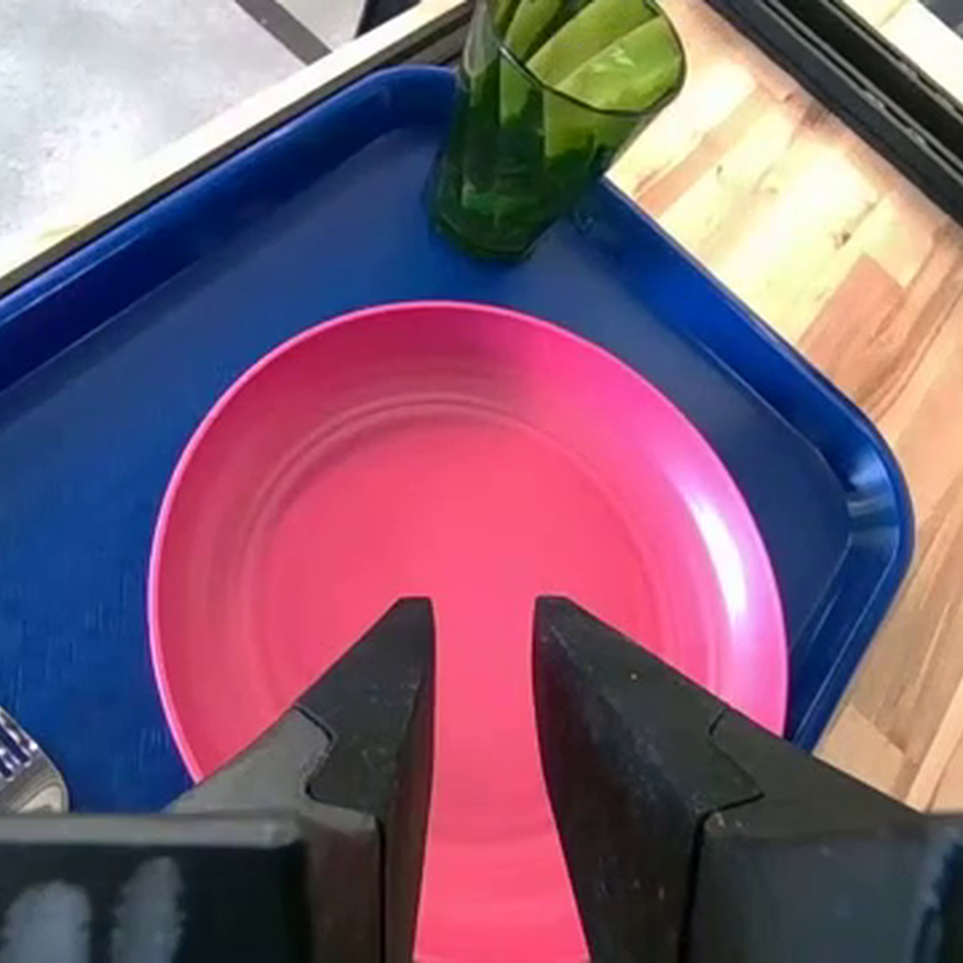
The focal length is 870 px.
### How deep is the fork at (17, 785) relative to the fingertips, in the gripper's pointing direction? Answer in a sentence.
Along where the gripper points, the separation between its tips and the fork at (17, 785) is 13.7 cm.

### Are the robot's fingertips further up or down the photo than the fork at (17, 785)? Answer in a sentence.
The robot's fingertips are further up in the photo.

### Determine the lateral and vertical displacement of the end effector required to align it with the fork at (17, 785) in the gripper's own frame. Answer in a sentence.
In the plane perpendicular to the gripper's axis, the tool must move to align with the fork at (17, 785) by 14.1 cm left and 13.3 cm down.

